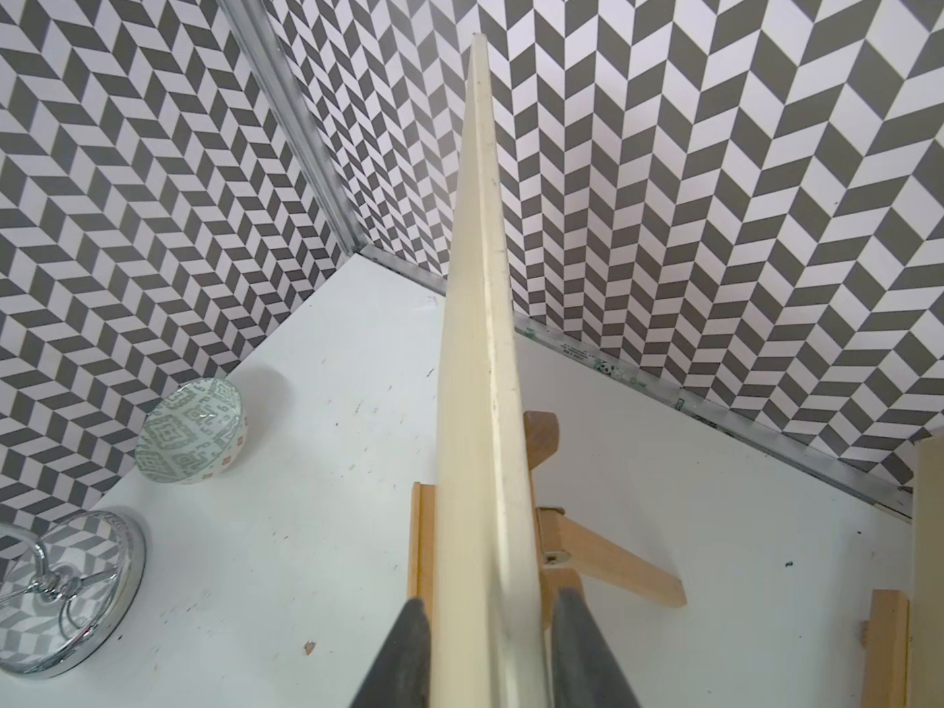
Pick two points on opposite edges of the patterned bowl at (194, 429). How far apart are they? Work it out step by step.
True size ≈ 11.8 cm
Edges: (190, 382), (190, 483)
Size in pixels = 483 - 382 = 101 px
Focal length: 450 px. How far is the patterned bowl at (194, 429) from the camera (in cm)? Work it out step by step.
Distance from the camera = focal length * true size / size in pixels = 450 * 11.8 / 101 = 52.6 cm
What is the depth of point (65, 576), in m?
0.451
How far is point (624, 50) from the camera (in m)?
0.279
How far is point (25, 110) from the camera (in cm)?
38.4
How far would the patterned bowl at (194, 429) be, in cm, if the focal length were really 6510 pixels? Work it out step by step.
Distance from the camera = focal length * true size / size in pixels = 6510 * 11.8 / 101 = 760.6 cm
